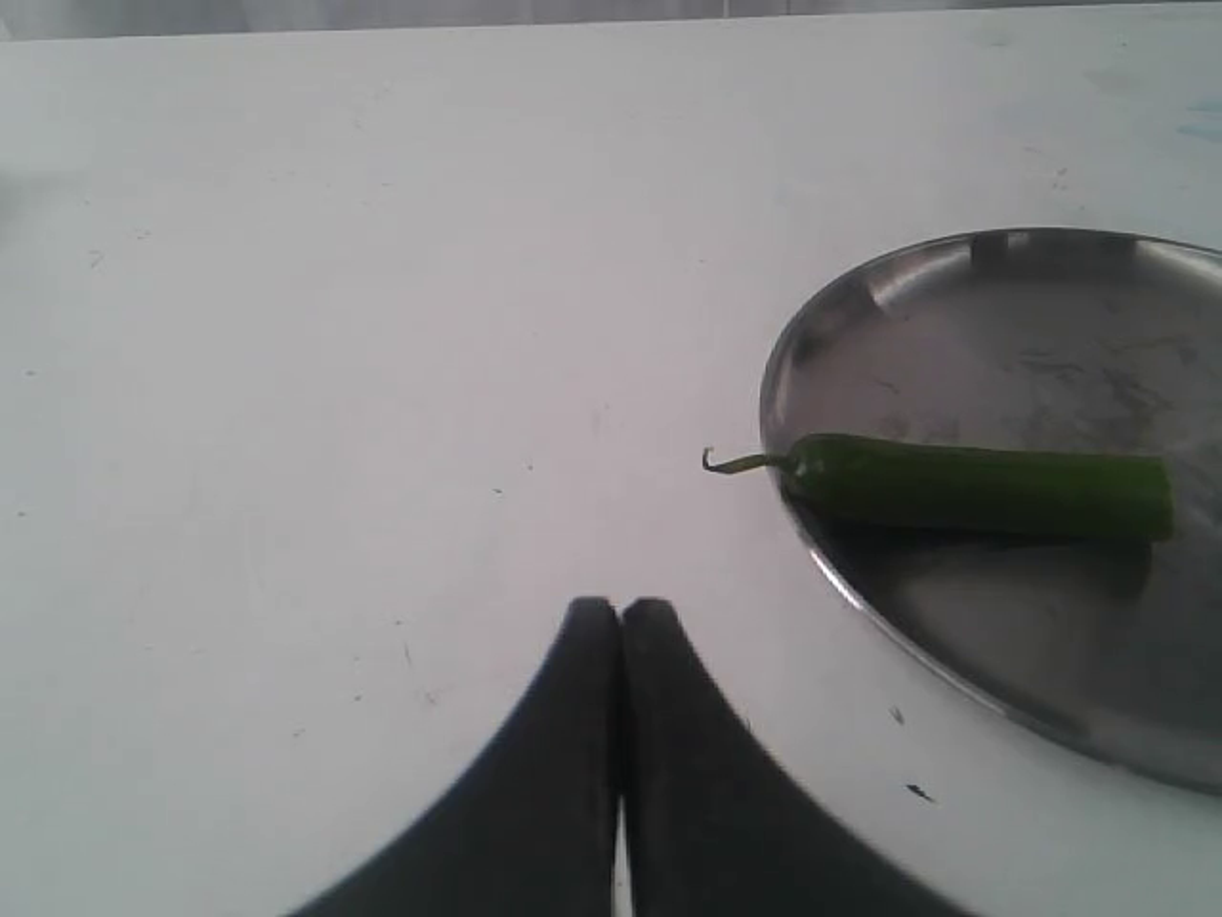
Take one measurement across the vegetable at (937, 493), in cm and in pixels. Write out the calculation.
Physical size ≈ 2.6 cm
Opposite edges: (935, 531), (941, 445)
Size in the image = √((941 - 935)² + (531 - 445)²) = 86 px
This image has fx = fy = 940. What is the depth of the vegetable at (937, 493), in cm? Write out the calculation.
Distance = focal length · physical size / size in the image = 940 · 2.6 / 86 = 28.4 cm
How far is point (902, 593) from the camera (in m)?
0.276
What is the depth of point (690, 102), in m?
0.575
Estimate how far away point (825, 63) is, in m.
0.622
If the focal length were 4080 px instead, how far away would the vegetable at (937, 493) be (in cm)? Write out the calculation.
Distance = focal length · physical size / size in the image = 4080 · 2.6 / 86 = 123.3 cm
